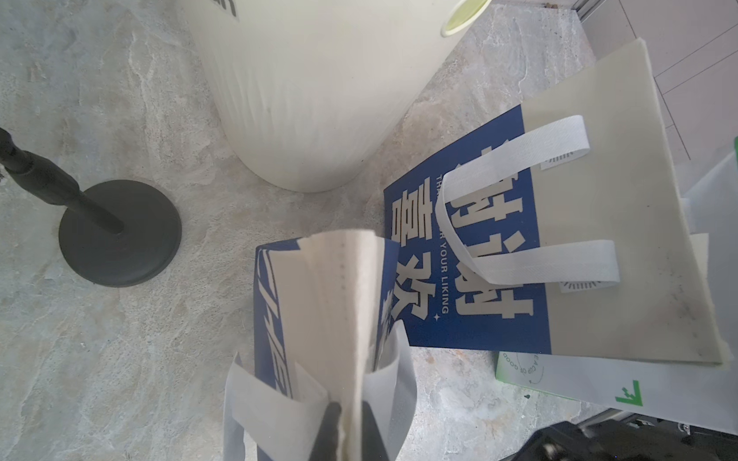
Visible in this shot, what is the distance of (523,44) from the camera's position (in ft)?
2.044

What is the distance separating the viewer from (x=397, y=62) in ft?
0.665

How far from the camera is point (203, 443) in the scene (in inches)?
11.29

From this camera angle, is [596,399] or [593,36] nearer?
[596,399]

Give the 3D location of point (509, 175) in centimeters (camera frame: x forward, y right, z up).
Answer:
(25.5, 11.4, 4.1)

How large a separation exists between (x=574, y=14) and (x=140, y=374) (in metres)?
0.994

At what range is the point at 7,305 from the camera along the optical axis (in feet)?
0.874

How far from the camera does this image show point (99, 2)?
1.227 ft

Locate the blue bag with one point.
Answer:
(270, 327)

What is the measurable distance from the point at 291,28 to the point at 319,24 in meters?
0.017

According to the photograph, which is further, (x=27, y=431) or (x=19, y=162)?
(x=27, y=431)

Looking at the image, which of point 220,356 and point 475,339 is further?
point 220,356

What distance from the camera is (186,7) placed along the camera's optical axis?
0.207 m

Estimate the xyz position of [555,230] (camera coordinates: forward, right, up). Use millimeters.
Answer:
(232, 138, -1)

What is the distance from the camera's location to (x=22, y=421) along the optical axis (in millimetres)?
248

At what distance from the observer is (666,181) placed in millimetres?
189

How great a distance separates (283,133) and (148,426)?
304mm

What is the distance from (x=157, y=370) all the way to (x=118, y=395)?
39 mm
